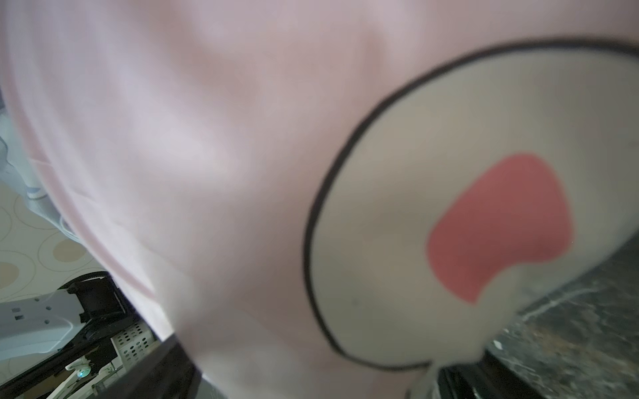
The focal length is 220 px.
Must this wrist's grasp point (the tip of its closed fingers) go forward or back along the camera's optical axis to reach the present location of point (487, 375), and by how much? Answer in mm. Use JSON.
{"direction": "back", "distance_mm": 32}

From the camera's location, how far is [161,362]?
2.70 inches

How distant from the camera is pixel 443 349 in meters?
0.082

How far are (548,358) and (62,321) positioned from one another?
526 mm

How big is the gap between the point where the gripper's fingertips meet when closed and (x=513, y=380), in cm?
6.3

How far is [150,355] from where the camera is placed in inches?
2.74

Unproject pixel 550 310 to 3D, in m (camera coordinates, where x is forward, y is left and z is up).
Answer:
(0.111, -0.116, -0.052)

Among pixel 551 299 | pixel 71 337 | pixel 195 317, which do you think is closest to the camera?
pixel 195 317

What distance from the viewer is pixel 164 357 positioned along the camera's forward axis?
70 mm

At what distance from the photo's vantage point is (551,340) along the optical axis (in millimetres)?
114

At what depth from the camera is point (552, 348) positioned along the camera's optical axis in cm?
11.5

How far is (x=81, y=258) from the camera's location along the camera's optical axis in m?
0.569

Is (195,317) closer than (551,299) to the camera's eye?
Yes

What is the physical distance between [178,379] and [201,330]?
0.050 feet

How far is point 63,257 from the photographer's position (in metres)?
0.544

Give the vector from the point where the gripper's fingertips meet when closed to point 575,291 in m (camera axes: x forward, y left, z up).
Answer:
(0.008, -0.119, 0.010)

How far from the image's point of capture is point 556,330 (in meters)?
0.112

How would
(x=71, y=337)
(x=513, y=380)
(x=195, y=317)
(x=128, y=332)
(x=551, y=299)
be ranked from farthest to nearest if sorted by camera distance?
(x=128, y=332), (x=71, y=337), (x=551, y=299), (x=195, y=317), (x=513, y=380)

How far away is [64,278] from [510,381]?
2.787ft

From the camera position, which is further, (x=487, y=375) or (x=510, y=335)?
(x=510, y=335)

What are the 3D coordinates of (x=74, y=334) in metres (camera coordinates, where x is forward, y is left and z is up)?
(0.323, 0.353, -0.184)

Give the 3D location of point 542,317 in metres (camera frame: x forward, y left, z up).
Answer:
(0.114, -0.114, -0.056)

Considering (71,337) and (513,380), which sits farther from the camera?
(71,337)

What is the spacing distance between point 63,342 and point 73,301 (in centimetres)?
5.4

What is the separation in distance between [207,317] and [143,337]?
30.82 inches

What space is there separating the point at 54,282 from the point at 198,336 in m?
0.760

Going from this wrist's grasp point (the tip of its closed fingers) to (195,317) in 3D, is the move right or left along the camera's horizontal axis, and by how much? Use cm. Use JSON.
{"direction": "left", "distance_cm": 4.9}
